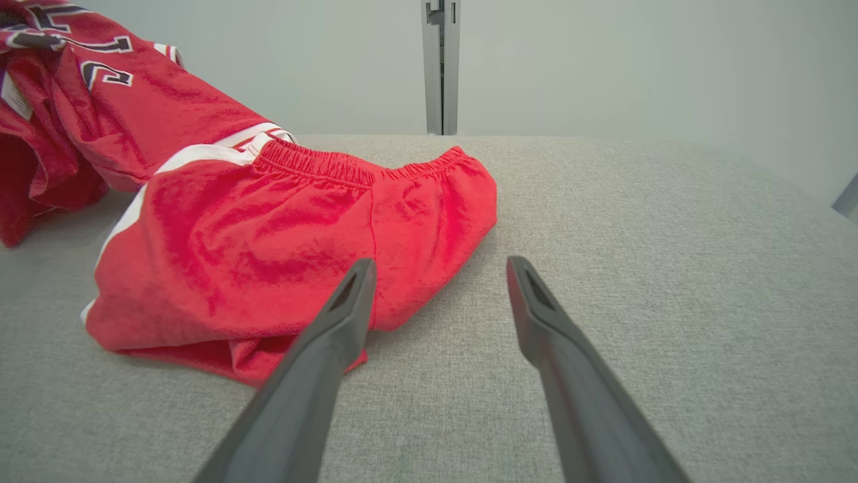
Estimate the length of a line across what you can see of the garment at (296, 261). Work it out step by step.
Real span ≈ 20.7 cm
Opposite edges: (104, 247), (454, 273)
Span in the image = sqrt((454 - 104)^2 + (273 - 247)^2) = 351 px
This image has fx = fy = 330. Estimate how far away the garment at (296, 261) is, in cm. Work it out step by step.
Depth = focal length * real span / span in the image = 330 * 20.7 / 351 = 19.5 cm
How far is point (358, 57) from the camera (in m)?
0.724
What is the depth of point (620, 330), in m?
0.200
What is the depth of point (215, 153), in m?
0.232
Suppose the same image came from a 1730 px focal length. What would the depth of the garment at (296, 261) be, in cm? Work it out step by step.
Depth = focal length * real span / span in the image = 1730 * 20.7 / 351 = 102.0 cm
